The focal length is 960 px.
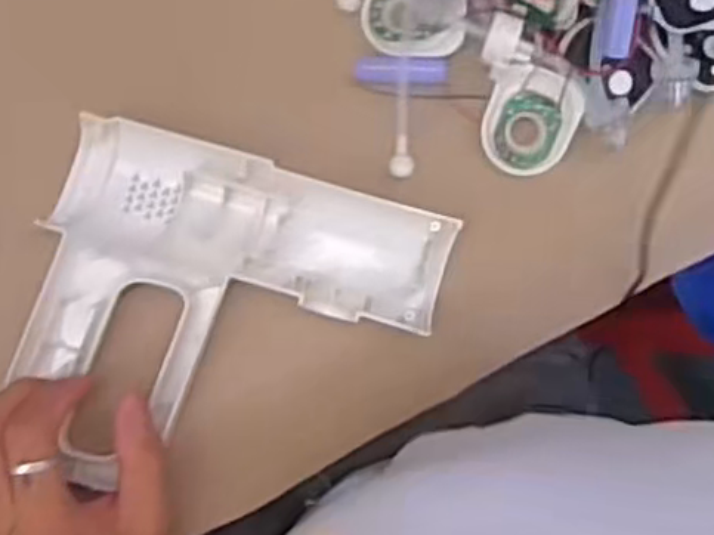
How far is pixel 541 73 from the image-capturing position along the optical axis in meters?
0.512

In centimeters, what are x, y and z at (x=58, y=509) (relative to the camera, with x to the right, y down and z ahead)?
(-13.5, 11.0, 43.4)

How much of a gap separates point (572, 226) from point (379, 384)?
0.143 meters

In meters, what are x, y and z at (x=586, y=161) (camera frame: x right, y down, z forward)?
(0.126, -0.058, 0.524)

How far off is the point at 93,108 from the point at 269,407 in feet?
0.625

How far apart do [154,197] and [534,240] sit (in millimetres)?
213

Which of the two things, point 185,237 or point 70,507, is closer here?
point 70,507

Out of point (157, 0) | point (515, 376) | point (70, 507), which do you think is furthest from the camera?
point (515, 376)

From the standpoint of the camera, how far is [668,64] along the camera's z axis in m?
0.519

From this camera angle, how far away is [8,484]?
17.02 inches

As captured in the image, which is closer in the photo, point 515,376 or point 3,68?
point 3,68

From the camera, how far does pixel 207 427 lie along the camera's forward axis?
523mm

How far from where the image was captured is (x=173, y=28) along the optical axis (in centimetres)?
54.7

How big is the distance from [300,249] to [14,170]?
15.3 cm

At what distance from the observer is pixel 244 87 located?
584mm

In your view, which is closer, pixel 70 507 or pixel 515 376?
pixel 70 507

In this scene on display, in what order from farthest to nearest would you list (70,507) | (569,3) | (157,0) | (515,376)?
(515,376) → (157,0) → (569,3) → (70,507)

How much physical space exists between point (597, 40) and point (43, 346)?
0.330 meters

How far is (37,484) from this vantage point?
0.430 metres

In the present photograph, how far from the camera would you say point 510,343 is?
55.6 cm

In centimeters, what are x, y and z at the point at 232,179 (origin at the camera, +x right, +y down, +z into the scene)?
(-6.6, -4.7, 50.6)

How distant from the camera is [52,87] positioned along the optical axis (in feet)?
1.639

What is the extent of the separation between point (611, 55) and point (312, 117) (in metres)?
0.195
